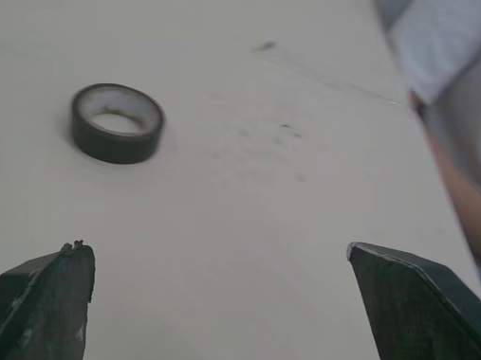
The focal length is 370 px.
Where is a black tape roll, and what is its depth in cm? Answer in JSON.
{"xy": [107, 146], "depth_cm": 20.0}
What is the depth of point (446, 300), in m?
0.06
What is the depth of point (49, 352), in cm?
6.7
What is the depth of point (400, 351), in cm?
7.5
